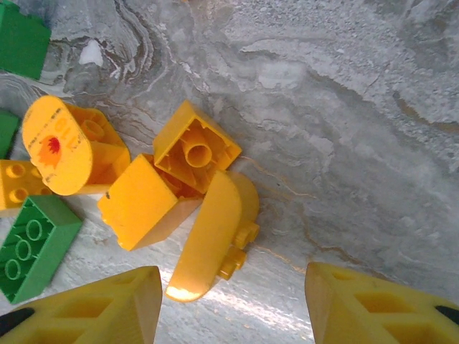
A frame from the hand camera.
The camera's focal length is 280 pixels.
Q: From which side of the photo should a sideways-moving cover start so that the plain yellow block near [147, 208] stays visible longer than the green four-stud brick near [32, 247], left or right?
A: Left.
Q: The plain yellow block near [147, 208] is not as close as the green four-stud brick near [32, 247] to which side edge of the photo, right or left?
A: Left.
